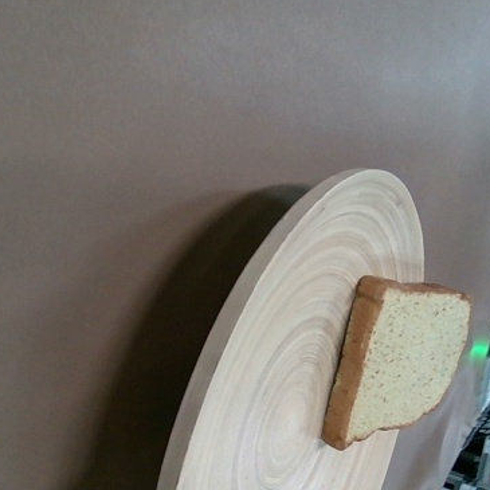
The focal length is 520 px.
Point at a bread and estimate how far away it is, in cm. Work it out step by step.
Location: (407, 330)
Edge pixels: (382, 429), (419, 283)
Apparent span = sqrt((419 - 382)**2 + (429 - 283)**2) = 151 px
True span ~ 10.7 cm
Depth = focal length * true span / apparent span = 520 * 10.7 / 151 = 36.8 cm
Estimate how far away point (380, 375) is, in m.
0.35
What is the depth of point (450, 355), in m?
0.41
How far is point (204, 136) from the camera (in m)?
0.20
